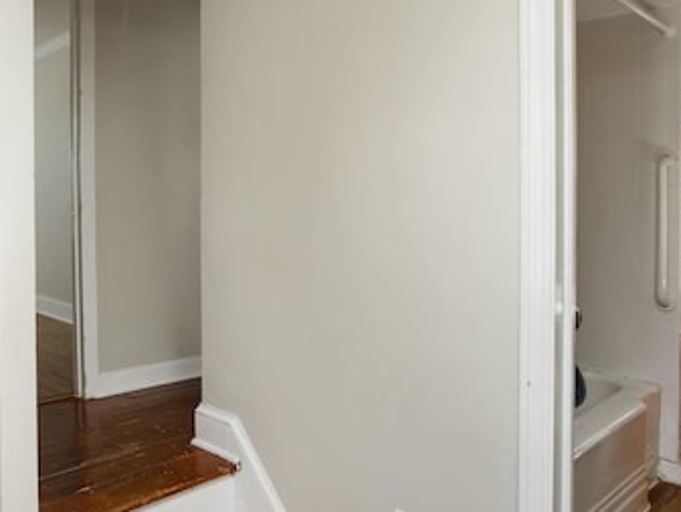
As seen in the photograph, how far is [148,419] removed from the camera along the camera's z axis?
2.60 meters

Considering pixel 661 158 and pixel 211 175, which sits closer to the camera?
pixel 211 175

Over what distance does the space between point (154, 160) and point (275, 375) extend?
1.43m

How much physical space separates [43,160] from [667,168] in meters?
3.11

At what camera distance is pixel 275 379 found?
210 cm

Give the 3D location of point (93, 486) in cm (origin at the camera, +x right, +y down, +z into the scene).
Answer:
(-80, 75, 198)

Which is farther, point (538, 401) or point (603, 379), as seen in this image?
point (603, 379)

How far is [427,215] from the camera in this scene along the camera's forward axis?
1.69 metres

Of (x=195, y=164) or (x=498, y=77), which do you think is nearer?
(x=498, y=77)

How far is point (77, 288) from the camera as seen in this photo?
110 inches

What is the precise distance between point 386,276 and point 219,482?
996 mm

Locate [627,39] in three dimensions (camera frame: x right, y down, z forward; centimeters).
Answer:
(133, -102, 315)

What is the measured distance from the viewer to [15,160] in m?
1.46

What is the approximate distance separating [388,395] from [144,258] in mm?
1651

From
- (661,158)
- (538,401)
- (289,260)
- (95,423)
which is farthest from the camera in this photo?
(661,158)

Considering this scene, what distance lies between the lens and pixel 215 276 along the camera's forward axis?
228 centimetres

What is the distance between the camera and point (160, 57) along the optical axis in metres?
2.99

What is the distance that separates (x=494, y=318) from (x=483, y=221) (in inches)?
9.3

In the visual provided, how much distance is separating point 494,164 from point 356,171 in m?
0.42

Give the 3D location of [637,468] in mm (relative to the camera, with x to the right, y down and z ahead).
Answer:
(1183, 858, 2766)

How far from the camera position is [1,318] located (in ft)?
4.79

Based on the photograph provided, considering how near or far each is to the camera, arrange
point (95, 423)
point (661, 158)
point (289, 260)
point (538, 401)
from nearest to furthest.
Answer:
1. point (538, 401)
2. point (289, 260)
3. point (95, 423)
4. point (661, 158)

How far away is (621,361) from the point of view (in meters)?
3.24
